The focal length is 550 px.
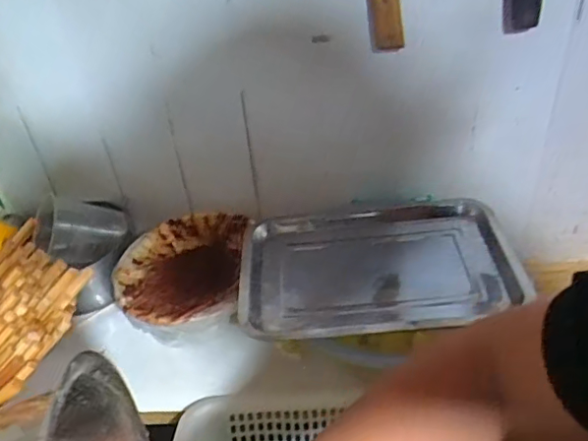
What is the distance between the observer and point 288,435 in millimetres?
609

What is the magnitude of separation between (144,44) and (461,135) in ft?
1.37

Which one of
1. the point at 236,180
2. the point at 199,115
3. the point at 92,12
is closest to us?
the point at 92,12

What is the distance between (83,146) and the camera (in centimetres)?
76.2

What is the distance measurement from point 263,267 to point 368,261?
0.409ft

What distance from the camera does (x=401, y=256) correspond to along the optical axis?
0.66m

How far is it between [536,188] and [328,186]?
0.29 meters

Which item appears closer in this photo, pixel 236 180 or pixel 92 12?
pixel 92 12

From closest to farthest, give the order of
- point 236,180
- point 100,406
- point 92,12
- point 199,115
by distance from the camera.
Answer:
point 100,406 < point 92,12 < point 199,115 < point 236,180

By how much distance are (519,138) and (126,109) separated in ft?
1.68

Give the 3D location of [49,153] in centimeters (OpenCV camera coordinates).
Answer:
(-34.3, -9.5, 77.5)

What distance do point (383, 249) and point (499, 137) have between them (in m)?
0.22

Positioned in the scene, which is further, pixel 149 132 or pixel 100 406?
pixel 149 132

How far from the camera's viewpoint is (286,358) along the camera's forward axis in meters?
0.63

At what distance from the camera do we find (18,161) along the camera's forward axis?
0.78 m

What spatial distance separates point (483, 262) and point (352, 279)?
148 mm

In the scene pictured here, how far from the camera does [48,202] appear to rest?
28.87 inches

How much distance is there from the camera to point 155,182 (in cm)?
80.9

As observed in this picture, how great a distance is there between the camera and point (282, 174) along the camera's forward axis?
0.77 meters

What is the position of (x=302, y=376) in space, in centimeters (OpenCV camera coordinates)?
(0.9, 17.5, 62.1)

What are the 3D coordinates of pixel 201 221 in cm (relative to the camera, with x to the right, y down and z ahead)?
(-13.0, 0.2, 77.1)

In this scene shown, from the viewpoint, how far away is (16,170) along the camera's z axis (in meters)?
0.79
